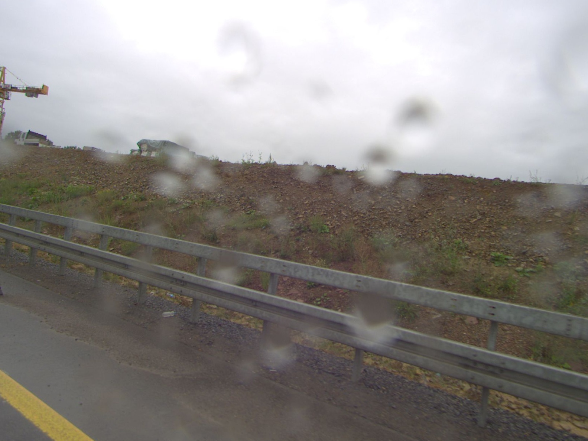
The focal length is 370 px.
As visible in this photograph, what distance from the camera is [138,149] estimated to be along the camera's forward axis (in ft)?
96.4

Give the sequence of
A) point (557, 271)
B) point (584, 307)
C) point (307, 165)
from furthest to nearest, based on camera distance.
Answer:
point (307, 165)
point (557, 271)
point (584, 307)

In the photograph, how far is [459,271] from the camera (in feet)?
28.8

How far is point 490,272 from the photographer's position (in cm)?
866

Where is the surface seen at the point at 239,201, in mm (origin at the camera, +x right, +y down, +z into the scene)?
(-2259, -749, 15171)

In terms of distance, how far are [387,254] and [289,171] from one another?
26.8ft

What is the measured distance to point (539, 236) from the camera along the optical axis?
958 centimetres

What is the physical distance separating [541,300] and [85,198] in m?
18.1

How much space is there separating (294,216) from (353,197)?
233cm

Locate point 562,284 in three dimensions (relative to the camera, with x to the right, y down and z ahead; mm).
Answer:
(5946, 1355, 7993)

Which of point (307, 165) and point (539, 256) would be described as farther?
point (307, 165)

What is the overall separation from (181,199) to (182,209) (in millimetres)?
1217

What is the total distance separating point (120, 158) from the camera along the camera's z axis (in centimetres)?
2435

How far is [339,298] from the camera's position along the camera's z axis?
8626mm

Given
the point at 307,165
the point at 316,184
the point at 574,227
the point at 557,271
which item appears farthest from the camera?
the point at 307,165

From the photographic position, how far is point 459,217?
10967 millimetres

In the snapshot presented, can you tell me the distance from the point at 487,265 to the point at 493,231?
2957 mm

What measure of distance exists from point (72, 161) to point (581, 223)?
28230 mm

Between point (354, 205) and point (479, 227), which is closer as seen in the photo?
point (479, 227)

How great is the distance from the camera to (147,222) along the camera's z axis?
45.9 ft

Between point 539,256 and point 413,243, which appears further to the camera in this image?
point 413,243

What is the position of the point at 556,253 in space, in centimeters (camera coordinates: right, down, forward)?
(647, 78, 891)

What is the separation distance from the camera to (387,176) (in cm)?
1459
